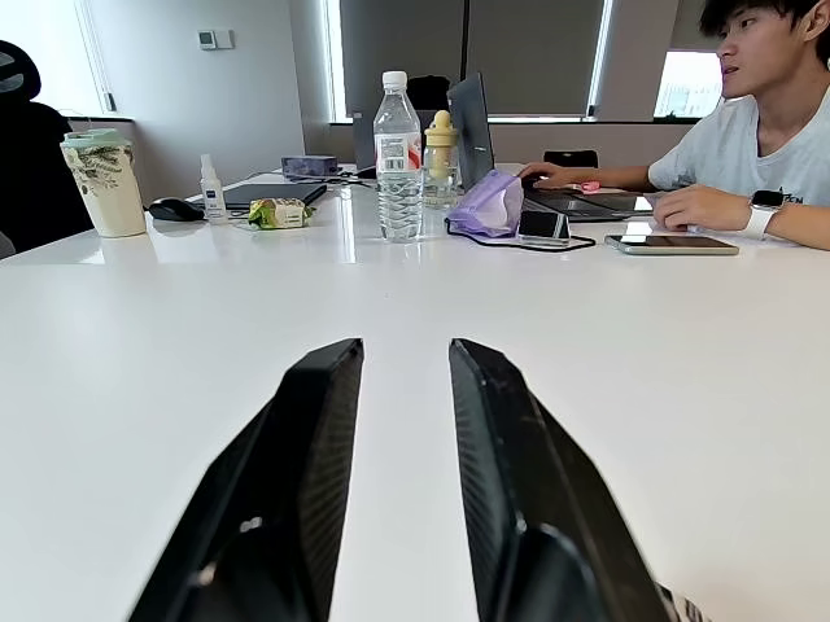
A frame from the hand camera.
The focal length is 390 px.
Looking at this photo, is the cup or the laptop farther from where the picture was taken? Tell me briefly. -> That's the laptop.
